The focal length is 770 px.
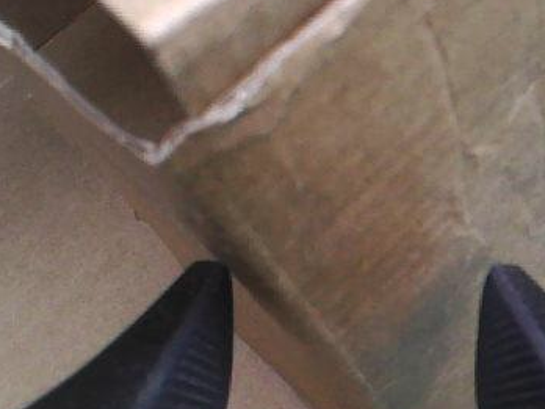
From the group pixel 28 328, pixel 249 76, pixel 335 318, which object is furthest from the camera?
pixel 28 328

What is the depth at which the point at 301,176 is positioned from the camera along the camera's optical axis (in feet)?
0.29

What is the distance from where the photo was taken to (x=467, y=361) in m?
0.16

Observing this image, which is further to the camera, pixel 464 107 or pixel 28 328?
pixel 28 328

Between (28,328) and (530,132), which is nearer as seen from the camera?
(530,132)

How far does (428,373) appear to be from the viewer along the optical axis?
0.482 feet

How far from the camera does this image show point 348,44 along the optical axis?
81 millimetres

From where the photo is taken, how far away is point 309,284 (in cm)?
10.4

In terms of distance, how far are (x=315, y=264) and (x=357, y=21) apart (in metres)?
0.04

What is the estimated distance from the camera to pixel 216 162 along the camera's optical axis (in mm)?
81

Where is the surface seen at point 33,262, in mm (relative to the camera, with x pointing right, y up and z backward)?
(-92, -21, -317)

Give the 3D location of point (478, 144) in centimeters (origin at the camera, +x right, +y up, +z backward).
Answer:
(3.0, 0.8, -10.9)

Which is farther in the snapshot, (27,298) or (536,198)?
(27,298)

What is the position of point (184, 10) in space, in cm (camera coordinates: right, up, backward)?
(-0.8, 1.8, -7.1)

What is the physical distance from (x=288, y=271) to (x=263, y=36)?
35mm

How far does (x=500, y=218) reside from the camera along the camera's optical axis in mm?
128

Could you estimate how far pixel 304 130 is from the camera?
85 mm

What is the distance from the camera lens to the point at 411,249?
0.12m

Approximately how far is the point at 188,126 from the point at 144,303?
22.0 cm

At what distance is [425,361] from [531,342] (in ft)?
0.17

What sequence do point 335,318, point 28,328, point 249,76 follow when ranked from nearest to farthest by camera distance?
point 249,76 < point 335,318 < point 28,328

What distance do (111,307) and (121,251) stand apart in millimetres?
22
